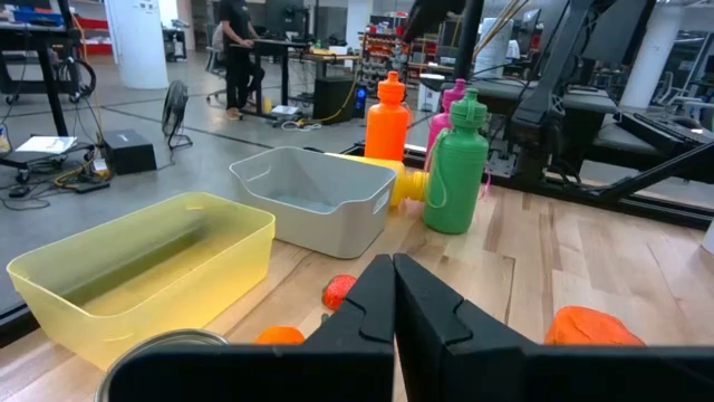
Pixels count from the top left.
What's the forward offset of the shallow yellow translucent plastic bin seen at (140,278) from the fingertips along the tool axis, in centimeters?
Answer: The along-axis distance from the fingertips to the shallow yellow translucent plastic bin works out to 21.7 cm.
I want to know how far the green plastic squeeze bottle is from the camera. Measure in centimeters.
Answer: The z-distance from the camera to the green plastic squeeze bottle is 46.7 cm.
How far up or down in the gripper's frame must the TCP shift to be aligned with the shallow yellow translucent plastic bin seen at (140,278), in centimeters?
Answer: In gripper coordinates, the vertical correction needed to align with the shallow yellow translucent plastic bin seen at (140,278) is 13.8 cm down.
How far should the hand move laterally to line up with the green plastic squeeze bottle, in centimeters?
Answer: Laterally, the green plastic squeeze bottle lies away from the gripper tips by 11.8 cm to the right.
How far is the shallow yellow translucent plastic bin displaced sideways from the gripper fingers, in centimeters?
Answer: The side offset from the fingertips to the shallow yellow translucent plastic bin works out to 23.3 cm to the left.
